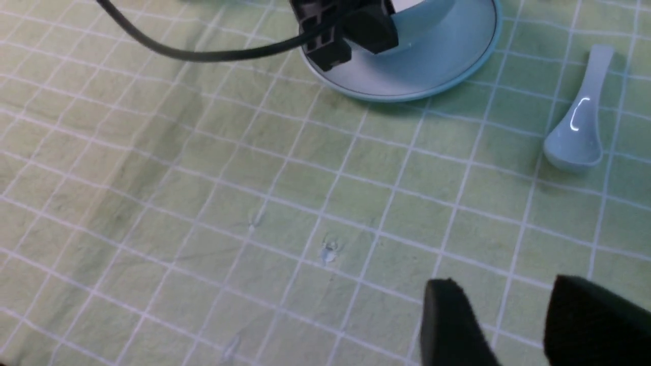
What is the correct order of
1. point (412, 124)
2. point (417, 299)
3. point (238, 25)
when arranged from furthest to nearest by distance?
point (238, 25) > point (412, 124) > point (417, 299)

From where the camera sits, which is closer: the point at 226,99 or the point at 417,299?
the point at 417,299

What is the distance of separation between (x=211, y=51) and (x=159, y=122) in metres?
0.085

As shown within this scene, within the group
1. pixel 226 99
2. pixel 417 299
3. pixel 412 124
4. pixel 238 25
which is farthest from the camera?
pixel 238 25

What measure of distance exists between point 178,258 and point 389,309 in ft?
0.555

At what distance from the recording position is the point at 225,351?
32.4 cm

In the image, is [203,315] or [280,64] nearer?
[203,315]

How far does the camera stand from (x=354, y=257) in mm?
342

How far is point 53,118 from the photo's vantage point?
17.82 inches

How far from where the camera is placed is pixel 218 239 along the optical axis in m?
0.365

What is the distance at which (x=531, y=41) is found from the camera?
0.408 meters

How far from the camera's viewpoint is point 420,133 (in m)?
0.382

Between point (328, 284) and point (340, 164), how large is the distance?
3.98 inches

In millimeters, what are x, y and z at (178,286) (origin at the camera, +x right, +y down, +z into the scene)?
(-118, 72, 352)

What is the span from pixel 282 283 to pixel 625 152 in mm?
275

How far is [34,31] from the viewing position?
51.9 centimetres

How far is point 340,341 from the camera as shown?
0.316 meters

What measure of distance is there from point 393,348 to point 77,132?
351mm

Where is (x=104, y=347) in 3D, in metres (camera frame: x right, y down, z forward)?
(-0.168, 0.114, 0.339)

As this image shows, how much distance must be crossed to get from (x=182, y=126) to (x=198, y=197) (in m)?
0.080

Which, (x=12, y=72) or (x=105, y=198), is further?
(x=12, y=72)

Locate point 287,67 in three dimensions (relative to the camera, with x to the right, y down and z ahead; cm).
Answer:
(-4.5, -11.7, 43.7)

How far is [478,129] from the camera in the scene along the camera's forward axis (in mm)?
375
